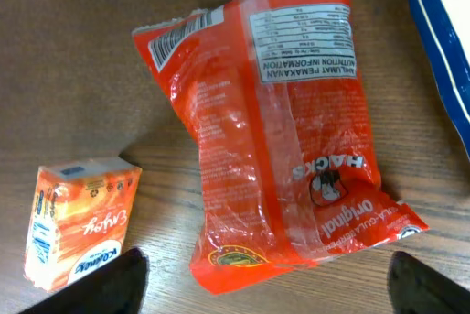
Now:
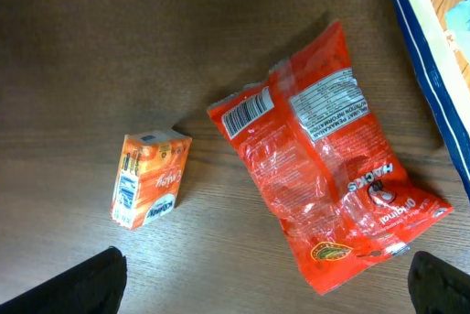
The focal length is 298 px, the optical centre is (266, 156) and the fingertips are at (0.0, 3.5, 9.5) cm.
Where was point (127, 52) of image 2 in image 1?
[69, 60]
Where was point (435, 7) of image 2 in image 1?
out of view
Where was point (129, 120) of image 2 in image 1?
[70, 144]
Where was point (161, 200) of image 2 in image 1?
[97, 249]
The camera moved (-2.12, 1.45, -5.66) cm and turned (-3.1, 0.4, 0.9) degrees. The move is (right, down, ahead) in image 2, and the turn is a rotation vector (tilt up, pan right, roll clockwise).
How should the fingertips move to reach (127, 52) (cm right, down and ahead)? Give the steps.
Match in image 1: (69, 60)
Lens distortion: small
Corrected for the turn = (69, 60) rotated by (3.1, -0.4, -0.9) degrees = (61, 45)
Disparity in x = 61 - 127 = -66 px
Pixels from centre = 61 - 266 = -205 px
Depth = (focal length * move right - pixels from centre * move ahead) / disparity = (298 * (-2.12) - (-205) * (-5.66)) / (-66) = (-631.76 - 1160.3) / (-66) = -1792.06 / (-66) = 27.2 cm
Right of the camera = (x - centre x) * depth / focal length = (127 - 266) * 27.2 / 298 = -12.7 cm
Down from the camera = (y - centre y) * depth / focal length = (52 - 156) * 27.2 / 298 = -9.5 cm
Offset = (right, down, depth) - fingertips = (-12.7, -9.5, 27.2) - (0.0, 3.5, 9.5) = (-12.7, -13.0, 17.7) cm
Would closing now pinch that exact spot? no
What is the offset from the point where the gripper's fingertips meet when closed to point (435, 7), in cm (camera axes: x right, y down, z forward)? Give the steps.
Match in image 1: out of view, so can't triangulate
Estimated depth ≈ 14.3 cm
Right of the camera ≈ 8.3 cm
Down from the camera ≈ -7.2 cm
Offset = (right, down, depth) - fingertips = (8.3, -7.2, 14.3) - (0.0, 3.5, 9.5) = (8.3, -10.7, 4.8) cm
Would closing now pinch that exact spot? no
